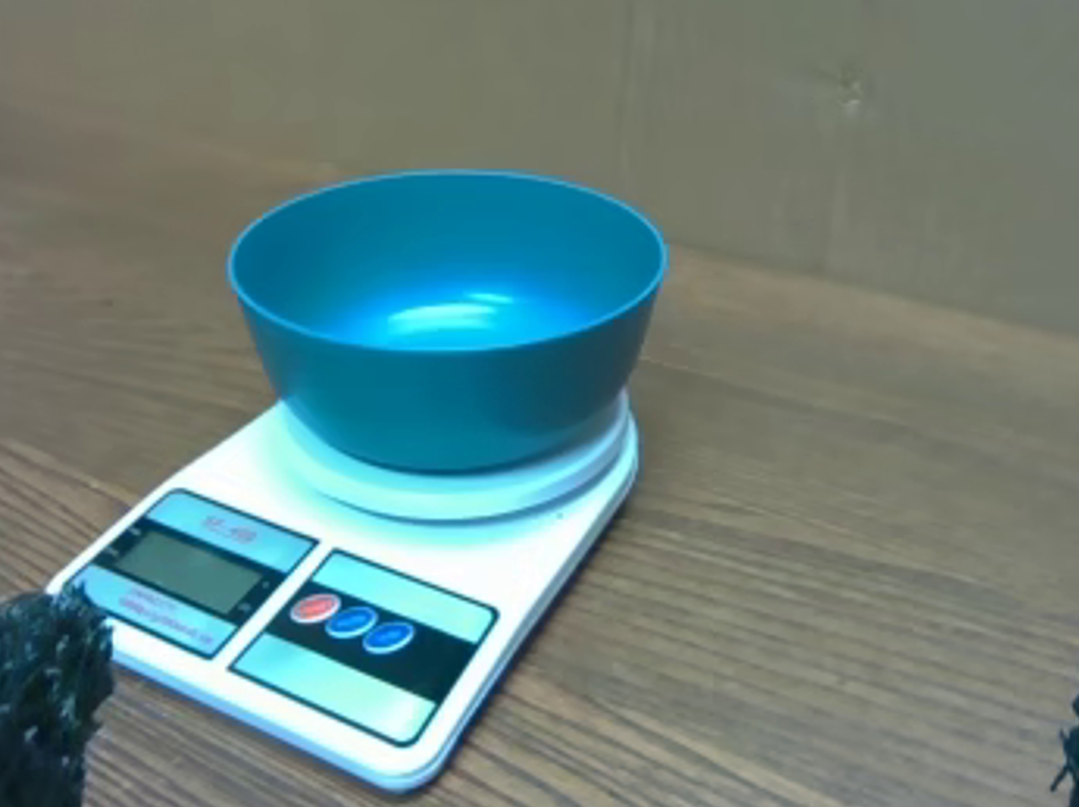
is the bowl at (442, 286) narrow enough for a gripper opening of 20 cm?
Yes

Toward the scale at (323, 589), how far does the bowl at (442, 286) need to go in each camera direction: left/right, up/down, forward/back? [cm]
1.8 left, 10.0 down, 13.4 back

